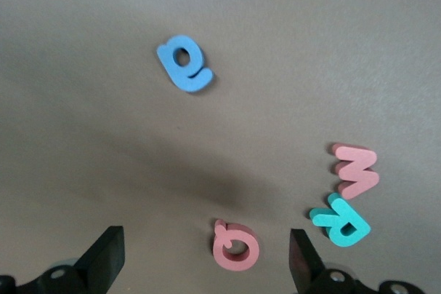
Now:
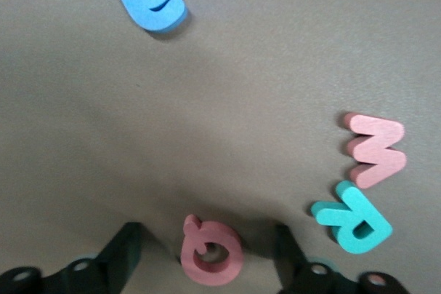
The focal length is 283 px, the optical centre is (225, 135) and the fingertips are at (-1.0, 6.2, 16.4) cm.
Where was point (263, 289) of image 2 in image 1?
[275, 273]
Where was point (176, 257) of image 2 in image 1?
[209, 249]
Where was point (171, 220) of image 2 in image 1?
[205, 223]
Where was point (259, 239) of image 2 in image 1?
[270, 236]
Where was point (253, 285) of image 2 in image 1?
[267, 271]
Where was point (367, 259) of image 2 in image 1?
[353, 250]
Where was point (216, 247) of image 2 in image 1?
[239, 243]
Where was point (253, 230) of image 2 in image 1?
[266, 228]
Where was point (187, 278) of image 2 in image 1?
[218, 265]
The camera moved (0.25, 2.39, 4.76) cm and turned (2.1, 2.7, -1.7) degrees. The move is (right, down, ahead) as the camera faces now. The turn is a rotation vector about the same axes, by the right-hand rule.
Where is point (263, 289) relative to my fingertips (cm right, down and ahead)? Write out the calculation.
Same point in image 1: (275, 273)
Lens distortion: small
With the camera's turn undone = (275, 273) rotated by (-2.1, -2.7, 1.7) degrees = (258, 286)
Shift in x = 258 - 263 = -5 px, too small to triangulate
Estimated depth ≈ 15.1 cm
Right of the camera = (x - centre x) × depth / focal length = (263 - 225) × 15.1 / 283 = 2.0 cm
Down from the camera = (y - centre y) × depth / focal length = (289 - 135) × 15.1 / 283 = 8.2 cm
Offset = (right, down, depth) - fingertips = (2.0, 8.2, 15.1) - (-1.0, 6.2, 16.4) = (3.0, 2.0, -1.3) cm
Would the fingertips close on that exact spot? no
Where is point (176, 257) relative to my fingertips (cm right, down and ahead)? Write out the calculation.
Same point in image 1: (209, 249)
Lens distortion: small
With the camera's turn undone = (209, 249) rotated by (-2.1, -2.7, 1.7) degrees = (192, 261)
Shift in x = 192 - 176 = 16 px
Pixels from centre = 192 - 225 = -33 px
Depth = (focal length × move right - pixels from centre × move ahead) / shift = (283 × 0.25 - (-33) × 4.76) / 16 = (70.75 - (-157.08)) / 16 = 227.83 / 16 = 14.2 cm
Right of the camera = (x - centre x) × depth / focal length = (176 - 225) × 14.2 / 283 = -2.5 cm
Down from the camera = (y - centre y) × depth / focal length = (257 - 135) × 14.2 / 283 = 6.1 cm
Offset = (right, down, depth) - fingertips = (-2.5, 6.1, 14.2) - (-1.0, 6.2, 16.4) = (-1.5, -0.1, -2.2) cm
Would the fingertips close on that exact spot? yes
